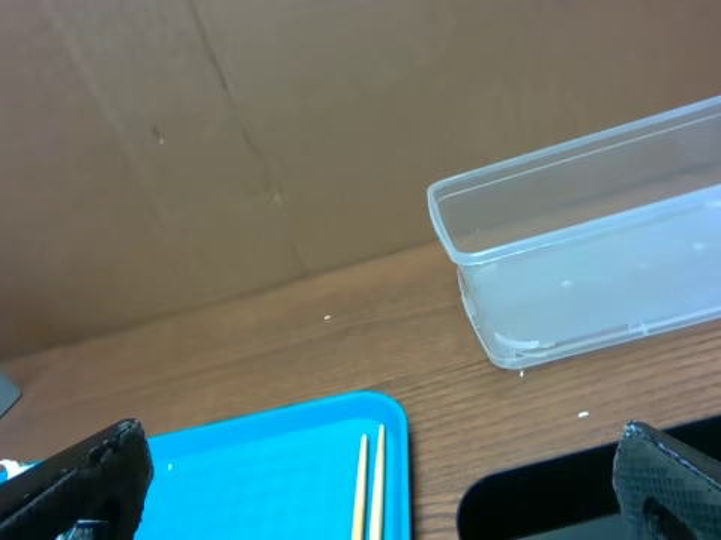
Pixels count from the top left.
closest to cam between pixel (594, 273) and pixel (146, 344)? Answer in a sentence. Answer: That would be pixel (594, 273).
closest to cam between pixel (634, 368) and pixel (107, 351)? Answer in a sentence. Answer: That would be pixel (634, 368).
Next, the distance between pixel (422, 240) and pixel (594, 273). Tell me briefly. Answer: Roughly 317 mm in a straight line.
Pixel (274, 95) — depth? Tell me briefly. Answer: Around 561 mm.
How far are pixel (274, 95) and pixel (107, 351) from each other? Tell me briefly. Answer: About 409 mm.
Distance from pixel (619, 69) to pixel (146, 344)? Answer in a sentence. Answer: That's roughly 668 mm.
